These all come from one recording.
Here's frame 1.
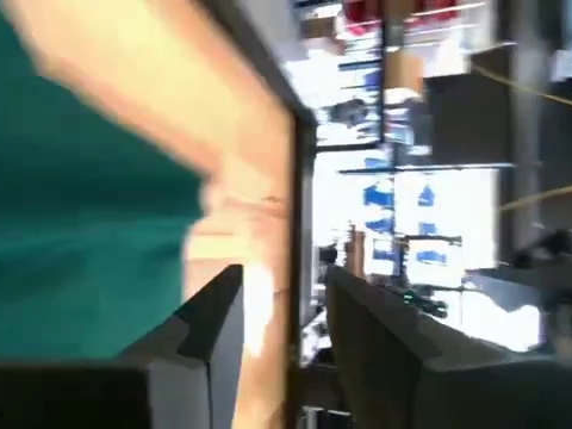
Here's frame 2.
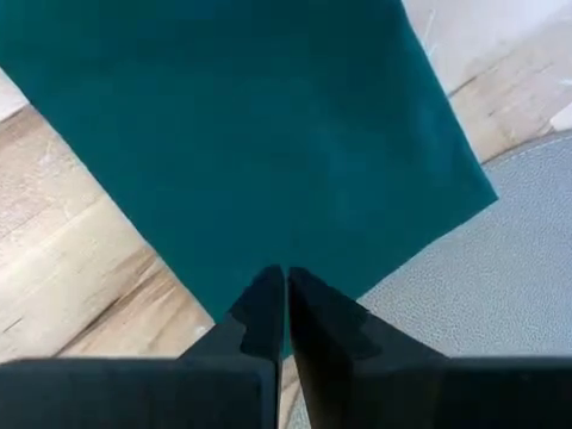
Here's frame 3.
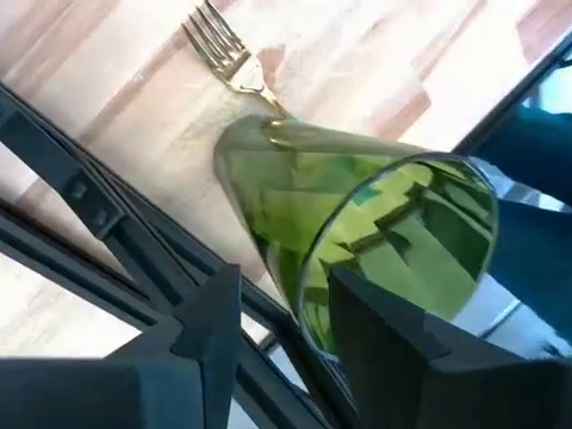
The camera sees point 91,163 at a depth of 0.2 m.
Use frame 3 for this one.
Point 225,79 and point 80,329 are 0.2 m apart.
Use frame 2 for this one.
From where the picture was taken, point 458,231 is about 0.2 m away.
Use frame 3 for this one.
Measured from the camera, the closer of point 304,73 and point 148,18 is point 148,18.
